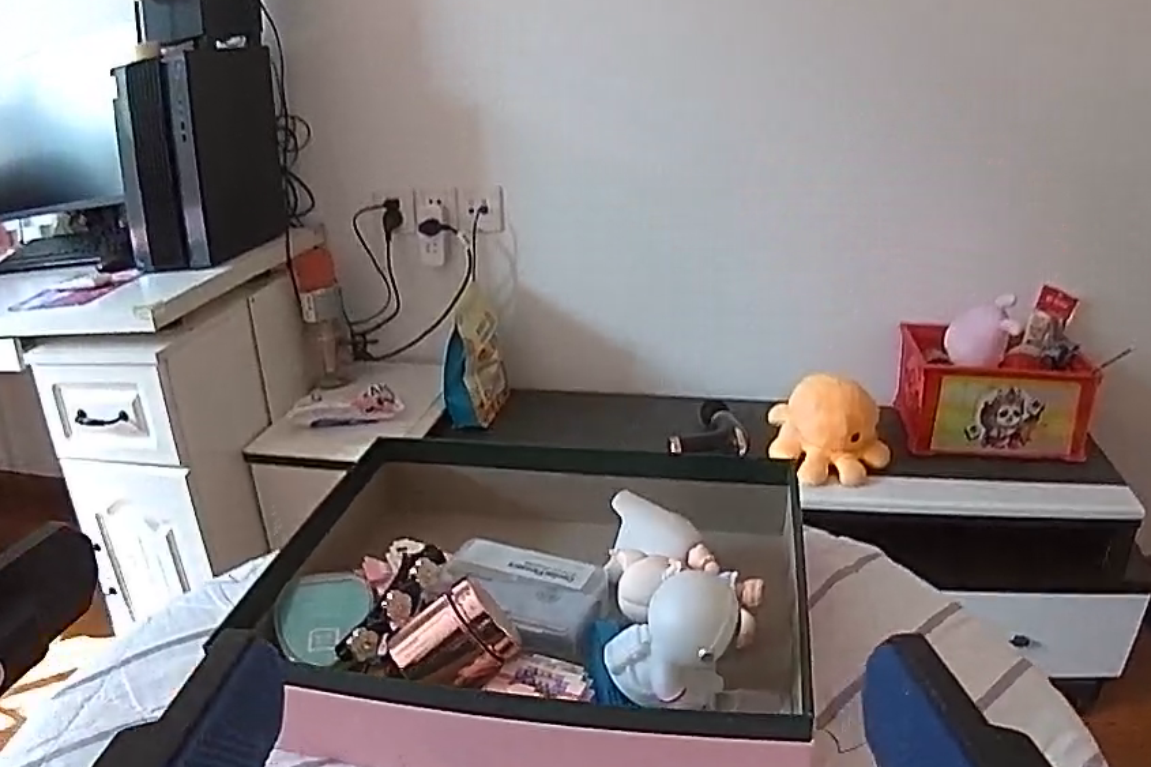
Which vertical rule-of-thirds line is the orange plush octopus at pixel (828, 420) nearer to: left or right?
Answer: right
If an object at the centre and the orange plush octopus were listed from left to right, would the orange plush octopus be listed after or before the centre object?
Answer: after
